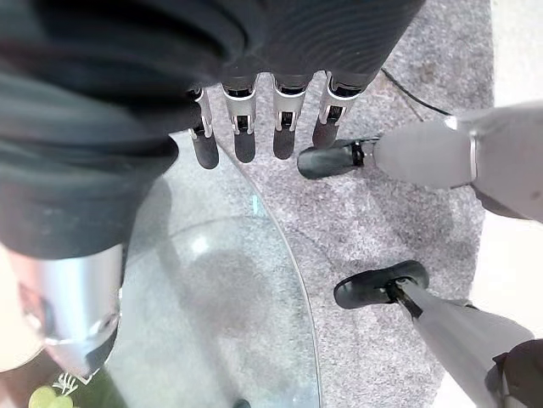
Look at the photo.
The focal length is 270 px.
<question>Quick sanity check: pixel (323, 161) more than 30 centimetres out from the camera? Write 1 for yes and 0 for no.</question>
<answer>1</answer>
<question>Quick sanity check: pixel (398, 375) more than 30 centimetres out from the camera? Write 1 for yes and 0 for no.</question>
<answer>1</answer>
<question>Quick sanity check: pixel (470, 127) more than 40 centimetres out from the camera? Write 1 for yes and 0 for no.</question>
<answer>0</answer>
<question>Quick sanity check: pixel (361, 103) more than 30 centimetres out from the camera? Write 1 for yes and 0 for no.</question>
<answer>1</answer>
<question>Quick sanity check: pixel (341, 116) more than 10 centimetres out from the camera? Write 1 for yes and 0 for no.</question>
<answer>1</answer>
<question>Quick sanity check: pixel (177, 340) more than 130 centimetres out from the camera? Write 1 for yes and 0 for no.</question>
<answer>0</answer>
